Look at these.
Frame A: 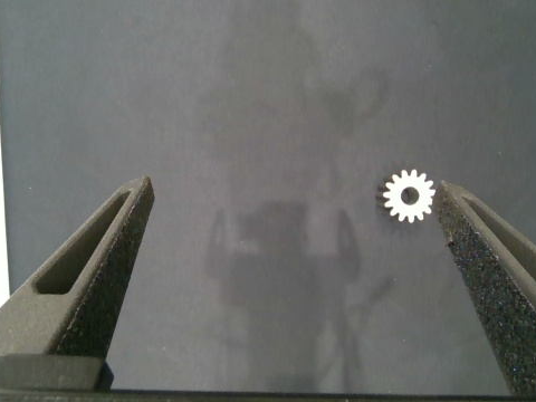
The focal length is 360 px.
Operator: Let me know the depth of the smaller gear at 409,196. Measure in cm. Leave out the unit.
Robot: 30.7
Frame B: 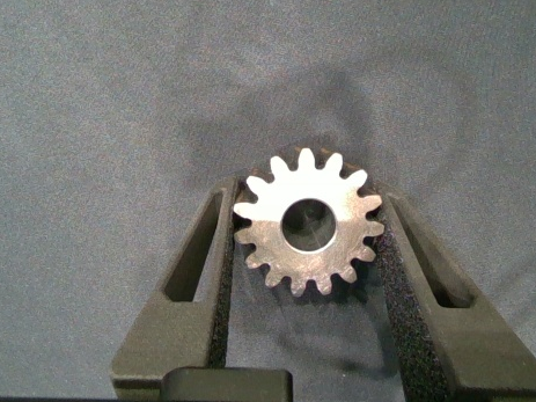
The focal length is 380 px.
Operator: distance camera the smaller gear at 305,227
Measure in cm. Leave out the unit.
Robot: 11.9
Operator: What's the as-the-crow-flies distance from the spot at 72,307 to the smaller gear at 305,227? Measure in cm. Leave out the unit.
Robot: 8.7
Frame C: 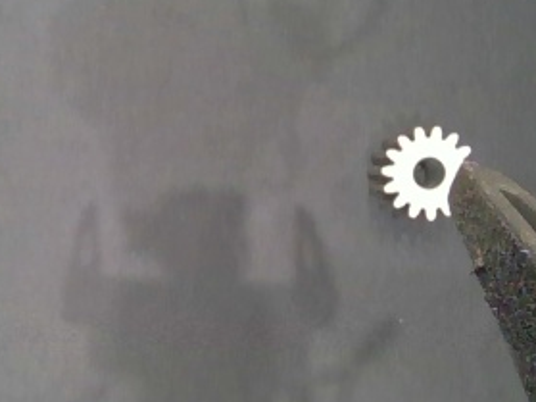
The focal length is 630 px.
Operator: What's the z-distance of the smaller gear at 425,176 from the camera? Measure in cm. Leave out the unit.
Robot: 31.6
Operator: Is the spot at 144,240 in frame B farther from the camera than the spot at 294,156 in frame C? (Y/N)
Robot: N
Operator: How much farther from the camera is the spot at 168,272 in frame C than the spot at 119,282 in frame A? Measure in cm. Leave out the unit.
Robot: 21.7
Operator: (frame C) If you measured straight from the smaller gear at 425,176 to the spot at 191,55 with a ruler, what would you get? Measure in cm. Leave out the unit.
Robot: 12.8
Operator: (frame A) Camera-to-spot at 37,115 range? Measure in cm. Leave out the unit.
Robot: 32.7
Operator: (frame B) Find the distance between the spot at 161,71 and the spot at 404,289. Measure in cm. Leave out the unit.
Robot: 9.4
